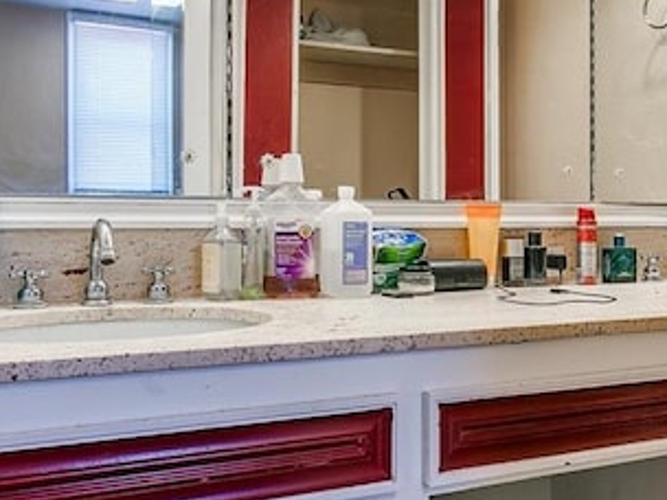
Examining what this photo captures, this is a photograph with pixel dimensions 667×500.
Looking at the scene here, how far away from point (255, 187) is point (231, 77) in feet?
0.72

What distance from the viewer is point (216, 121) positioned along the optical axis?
1.50 meters

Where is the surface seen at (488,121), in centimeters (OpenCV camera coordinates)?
(36, -30, 175)

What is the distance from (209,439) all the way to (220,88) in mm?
822

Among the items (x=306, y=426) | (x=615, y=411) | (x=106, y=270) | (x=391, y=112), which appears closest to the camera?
(x=306, y=426)

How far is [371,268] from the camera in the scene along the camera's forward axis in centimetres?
148

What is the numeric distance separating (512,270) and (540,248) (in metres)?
0.08

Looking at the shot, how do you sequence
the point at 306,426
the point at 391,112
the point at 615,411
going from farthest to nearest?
the point at 391,112
the point at 615,411
the point at 306,426

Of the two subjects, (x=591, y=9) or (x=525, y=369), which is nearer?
(x=525, y=369)

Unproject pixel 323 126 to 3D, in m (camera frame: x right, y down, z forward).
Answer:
(-0.02, -0.26, 1.59)

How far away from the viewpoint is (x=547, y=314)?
114 cm

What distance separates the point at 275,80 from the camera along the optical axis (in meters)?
1.54

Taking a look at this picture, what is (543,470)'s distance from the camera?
106cm

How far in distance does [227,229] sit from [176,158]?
0.17 meters

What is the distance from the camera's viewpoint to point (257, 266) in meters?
1.46

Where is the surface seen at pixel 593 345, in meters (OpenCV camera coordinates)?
(0.37, 0.13, 1.08)

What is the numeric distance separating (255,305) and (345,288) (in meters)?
0.19

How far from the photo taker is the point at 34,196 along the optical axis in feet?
4.51

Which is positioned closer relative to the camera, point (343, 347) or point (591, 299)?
point (343, 347)

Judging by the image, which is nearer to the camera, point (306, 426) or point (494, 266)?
point (306, 426)

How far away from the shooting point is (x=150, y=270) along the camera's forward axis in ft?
4.65

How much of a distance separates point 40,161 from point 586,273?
1.15 meters

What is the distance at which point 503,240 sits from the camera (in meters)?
1.70
